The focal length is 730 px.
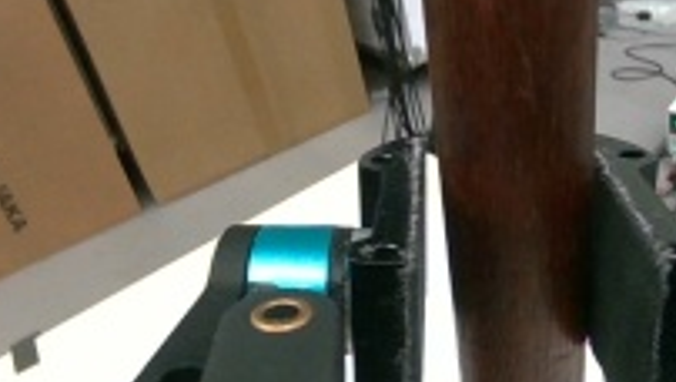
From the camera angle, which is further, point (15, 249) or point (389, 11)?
point (15, 249)

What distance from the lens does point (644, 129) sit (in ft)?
6.443

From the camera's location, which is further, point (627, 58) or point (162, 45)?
point (627, 58)

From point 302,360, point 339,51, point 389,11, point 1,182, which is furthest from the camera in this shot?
point 339,51

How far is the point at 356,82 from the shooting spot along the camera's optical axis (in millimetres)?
2369

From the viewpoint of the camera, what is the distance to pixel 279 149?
91.70 inches

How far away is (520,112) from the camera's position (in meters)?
0.078

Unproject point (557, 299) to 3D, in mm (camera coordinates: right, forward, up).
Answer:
(28, 91, -14)

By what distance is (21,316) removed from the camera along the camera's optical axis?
1.937 metres

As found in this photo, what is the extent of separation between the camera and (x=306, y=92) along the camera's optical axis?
229.9 centimetres

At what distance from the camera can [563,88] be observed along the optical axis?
7.8cm

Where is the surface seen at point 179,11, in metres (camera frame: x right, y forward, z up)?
(-0.426, 2.032, 0.490)

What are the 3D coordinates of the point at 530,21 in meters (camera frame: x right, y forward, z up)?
(0.020, 0.073, 0.018)

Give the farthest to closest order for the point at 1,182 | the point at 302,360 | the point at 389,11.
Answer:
the point at 1,182, the point at 389,11, the point at 302,360

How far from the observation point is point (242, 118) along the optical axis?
2.234 metres

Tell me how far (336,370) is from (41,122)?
2.096 m

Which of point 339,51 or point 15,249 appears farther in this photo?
point 339,51

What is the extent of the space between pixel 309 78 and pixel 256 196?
0.416 m

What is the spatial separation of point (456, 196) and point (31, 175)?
211.3 cm

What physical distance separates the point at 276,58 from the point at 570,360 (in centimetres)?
216.5

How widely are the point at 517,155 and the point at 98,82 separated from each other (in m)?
2.096

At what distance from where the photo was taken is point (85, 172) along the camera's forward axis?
210.2 cm

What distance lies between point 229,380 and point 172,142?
215.7cm
